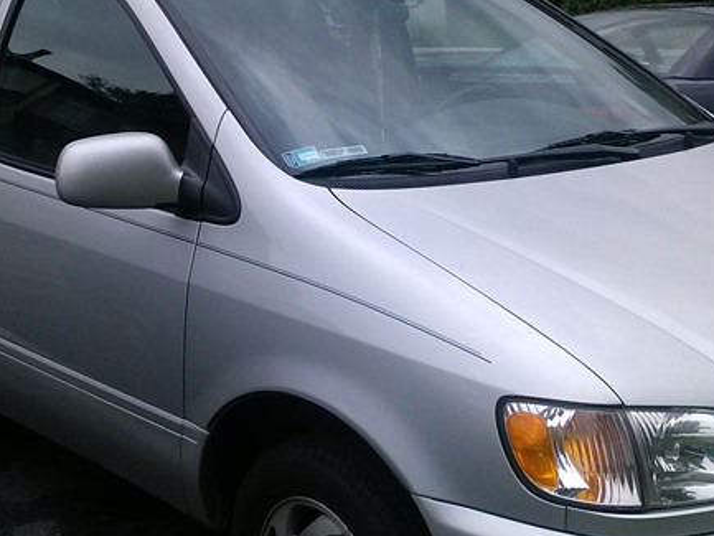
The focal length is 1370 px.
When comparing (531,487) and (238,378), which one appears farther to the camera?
(238,378)

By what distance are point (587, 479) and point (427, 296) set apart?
510mm

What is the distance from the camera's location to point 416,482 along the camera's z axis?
2.73 meters

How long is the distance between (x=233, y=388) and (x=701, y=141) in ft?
5.27

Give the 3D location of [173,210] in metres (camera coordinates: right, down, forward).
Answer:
(-0.45, -0.14, 3.35)

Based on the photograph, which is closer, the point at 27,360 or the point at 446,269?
the point at 446,269

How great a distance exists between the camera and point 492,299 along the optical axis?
9.14 ft

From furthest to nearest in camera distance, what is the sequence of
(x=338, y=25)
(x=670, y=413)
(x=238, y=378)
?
1. (x=338, y=25)
2. (x=238, y=378)
3. (x=670, y=413)

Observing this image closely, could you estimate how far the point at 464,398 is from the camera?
2662 millimetres

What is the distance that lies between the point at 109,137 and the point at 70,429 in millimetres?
1035

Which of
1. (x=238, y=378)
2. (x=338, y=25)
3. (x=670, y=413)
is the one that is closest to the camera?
(x=670, y=413)

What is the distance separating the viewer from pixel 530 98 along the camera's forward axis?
3.89 m

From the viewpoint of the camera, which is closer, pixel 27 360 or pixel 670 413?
pixel 670 413

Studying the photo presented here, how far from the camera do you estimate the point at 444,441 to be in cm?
269

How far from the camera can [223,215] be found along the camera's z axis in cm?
326

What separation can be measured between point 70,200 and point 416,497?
1.10 metres

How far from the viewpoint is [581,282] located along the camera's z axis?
287 cm

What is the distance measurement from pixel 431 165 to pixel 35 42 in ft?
4.53

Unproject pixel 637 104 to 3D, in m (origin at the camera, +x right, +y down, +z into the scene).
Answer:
(0.83, -0.48, 4.09)

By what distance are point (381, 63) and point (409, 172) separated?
1.66 ft

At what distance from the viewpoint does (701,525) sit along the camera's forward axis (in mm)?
2565

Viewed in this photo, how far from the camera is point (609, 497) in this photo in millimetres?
2559

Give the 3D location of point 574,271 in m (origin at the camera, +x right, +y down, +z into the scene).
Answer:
(0.46, 0.01, 2.92)
